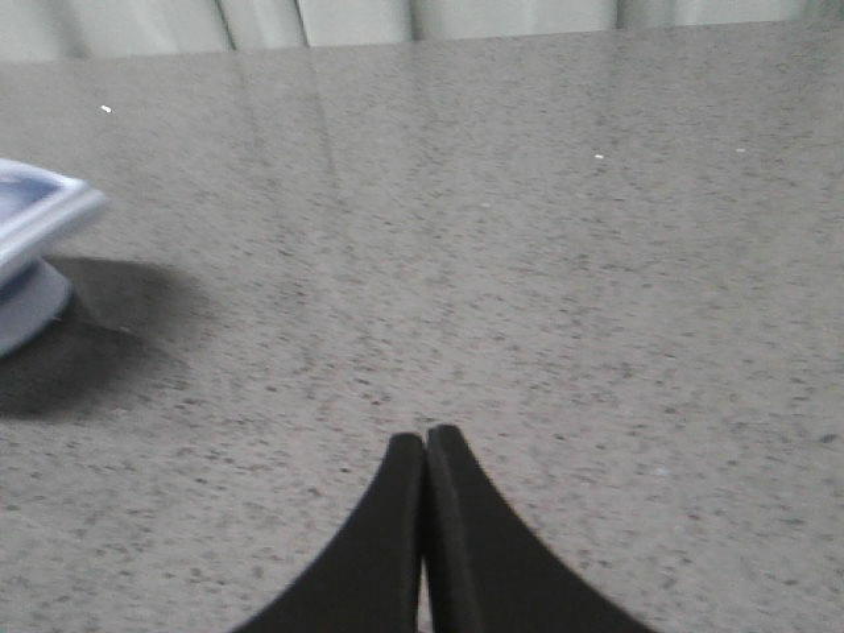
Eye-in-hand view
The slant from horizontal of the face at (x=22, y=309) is 84 degrees.
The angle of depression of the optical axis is 41 degrees.
